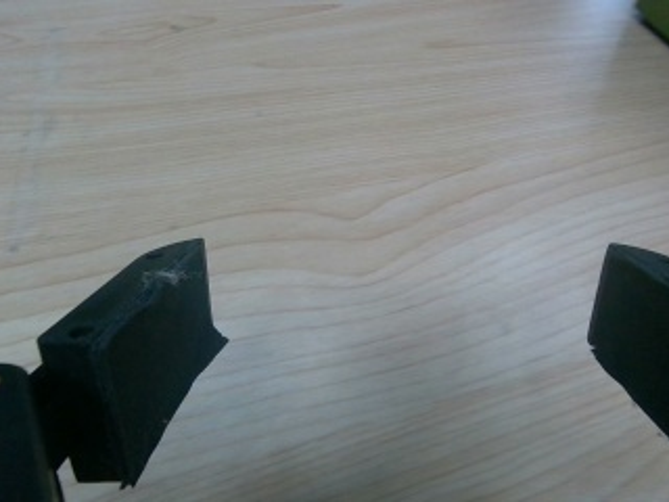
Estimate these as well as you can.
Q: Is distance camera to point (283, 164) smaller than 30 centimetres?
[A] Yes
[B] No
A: A
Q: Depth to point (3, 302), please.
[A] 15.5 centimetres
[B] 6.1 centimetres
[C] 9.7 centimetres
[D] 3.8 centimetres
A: A
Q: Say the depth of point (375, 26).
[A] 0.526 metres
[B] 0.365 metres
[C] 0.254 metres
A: C
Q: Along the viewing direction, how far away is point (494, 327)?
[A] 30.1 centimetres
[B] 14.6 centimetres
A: B
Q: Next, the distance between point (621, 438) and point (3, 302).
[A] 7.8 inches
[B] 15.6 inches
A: A
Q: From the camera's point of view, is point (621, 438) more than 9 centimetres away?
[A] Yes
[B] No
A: A
